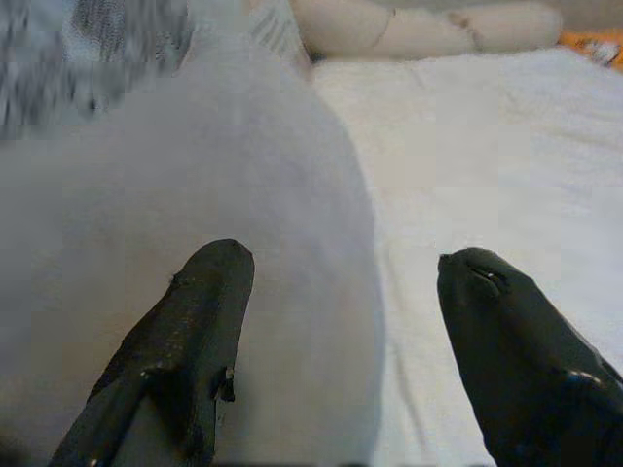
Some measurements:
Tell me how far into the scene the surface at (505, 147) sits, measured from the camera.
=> around 24.3 in
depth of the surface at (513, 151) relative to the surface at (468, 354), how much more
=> around 20.4 in
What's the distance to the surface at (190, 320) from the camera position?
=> around 2.6 in
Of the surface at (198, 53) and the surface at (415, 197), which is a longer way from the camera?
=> the surface at (415, 197)
